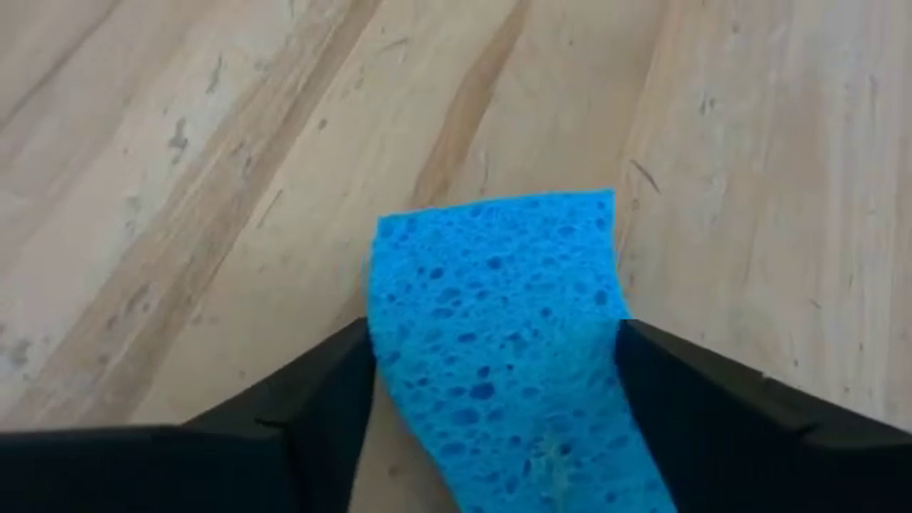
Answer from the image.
fingers to the sponge near (499, 328) how far around 0.4 inches
